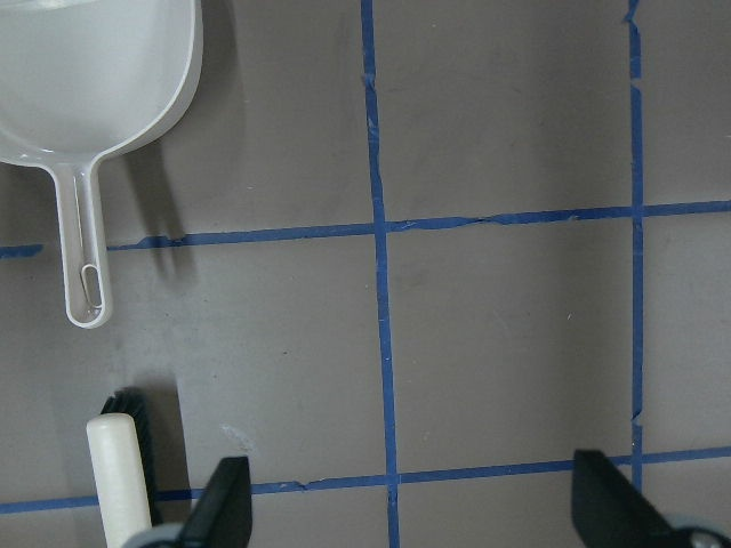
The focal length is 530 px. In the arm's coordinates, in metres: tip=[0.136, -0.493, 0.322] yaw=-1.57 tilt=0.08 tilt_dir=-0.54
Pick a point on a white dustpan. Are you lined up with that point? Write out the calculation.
White dustpan: at (99, 74)
Going straight down, the gripper lands at: (367, 322)
Error right in the picture ≈ -0.225 m
Error up in the picture ≈ 0.222 m
Picture right, in the arm's axes = (cos(yaw), sin(yaw)) = (cos(-1.57), sin(-1.57)) = (0.001, -1.000)
Picture up, in the arm's axes = (-sin(yaw), cos(yaw)) = (1.000, 0.001)
Move = error right × picture right + error up × picture up = -0.225 × (0.001, -1.000) + 0.222 × (1.000, 0.001) = (0.222, 0.225) m
Goal = tip + move = (0.136, -0.493) + (0.222, 0.225) = (0.358, -0.268) m
Distance to move = √(0.222² + 0.225²) = 0.316 m
Lined up (within 0.02 m)? 0.316 ≥ 0.02, so no
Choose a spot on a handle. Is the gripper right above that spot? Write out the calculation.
Handle: at (87, 290)
Going straight down, the gripper lands at: (367, 322)
Error right in the picture ≈ -0.212 m
Error up in the picture ≈ 0.040 m
Picture right, in the arm's axes = (cos(yaw), sin(yaw)) = (cos(-1.57), sin(-1.57)) = (0.001, -1.000)
Picture up, in the arm's axes = (-sin(yaw), cos(yaw)) = (1.000, 0.001)
Move = error right × picture right + error up × picture up = -0.212 × (0.001, -1.000) + 0.040 × (1.000, 0.001) = (0.040, 0.212) m
Goal = tip + move = (0.136, -0.493) + (0.040, 0.212) = (0.176, -0.281) m
Distance to move = √(0.040² + 0.212²) = 0.216 m
Lined up (within 0.02 m)? 0.216 ≥ 0.02, so no
